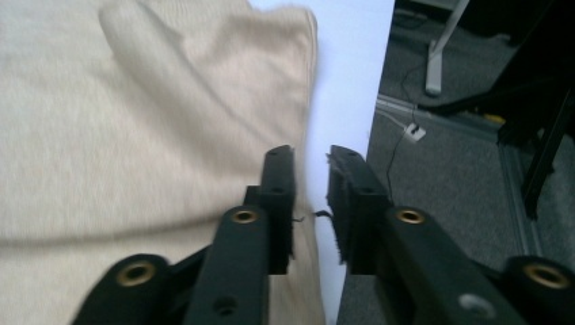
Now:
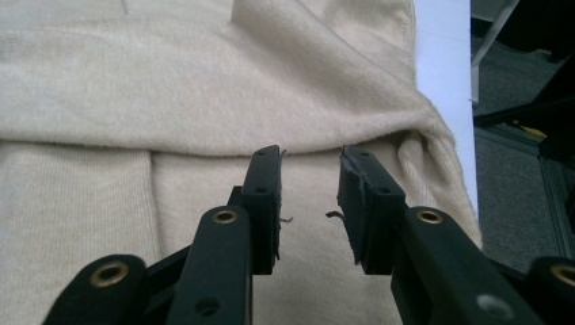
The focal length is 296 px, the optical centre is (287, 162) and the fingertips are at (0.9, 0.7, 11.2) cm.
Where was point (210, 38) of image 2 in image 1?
[83, 78]
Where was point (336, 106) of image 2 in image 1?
[202, 167]
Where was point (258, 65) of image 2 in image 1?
[134, 111]
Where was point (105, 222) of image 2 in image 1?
out of view
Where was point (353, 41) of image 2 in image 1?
[247, 74]
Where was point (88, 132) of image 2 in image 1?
out of view
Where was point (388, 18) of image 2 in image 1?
[289, 42]
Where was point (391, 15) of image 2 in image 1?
[291, 39]
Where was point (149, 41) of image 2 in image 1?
[9, 85]
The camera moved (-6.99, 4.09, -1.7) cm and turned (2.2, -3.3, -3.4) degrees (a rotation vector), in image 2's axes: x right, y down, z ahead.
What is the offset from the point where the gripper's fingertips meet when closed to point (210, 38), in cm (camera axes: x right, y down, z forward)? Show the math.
Same point in image 1: (83, 78)
Lens distortion: small
With the camera's turn undone = (83, 78) rotated by (-2.2, 3.3, 3.4) degrees = (114, 82)
Disparity in x = 114 - 210 = -96 px
Pixels from centre = 114 - 287 = -173 px
Depth = (focal length * move right - pixels from centre * move ahead) / disparity = (296 * (-6.99) - (-173) * (-1.7)) / (-96) = (-2069.04 - 294.1) / (-96) = -2363.14 / (-96) = 24.6 cm
Right of the camera = (x - centre x) * depth / focal length = (210 - 287) * 24.6 / 296 = -6.4 cm
Down from the camera = (y - centre y) * depth / focal length = (38 - 162) * 24.6 / 296 = -10.3 cm
Offset = (right, down, depth) - fingertips = (-6.4, -10.3, 24.6) - (0.9, 0.7, 11.2) = (-7.3, -11.0, 13.4) cm
Would closing now pinch that exact spot? no
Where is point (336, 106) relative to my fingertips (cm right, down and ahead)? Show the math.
Same point in image 1: (202, 167)
Lens distortion: small
With the camera's turn undone = (202, 167) rotated by (-2.2, 3.3, 3.4) degrees = (220, 174)
Disparity in x = 220 - 336 = -116 px
Pixels from centre = 220 - 287 = -67 px
Depth = (focal length * move right - pixels from centre * move ahead) / disparity = (296 * (-6.99) - (-67) * (-1.7)) / (-116) = (-2069.04 - 113.9) / (-116) = -2182.94 / (-116) = 18.8 cm
Right of the camera = (x - centre x) * depth / focal length = (336 - 287) * 18.8 / 296 = 3.1 cm
Down from the camera = (y - centre y) * depth / focal length = (106 - 162) * 18.8 / 296 = -3.6 cm
Offset = (right, down, depth) - fingertips = (3.1, -3.6, 18.8) - (0.9, 0.7, 11.2) = (2.2, -4.3, 7.6) cm
Would closing now pinch that exact spot? no
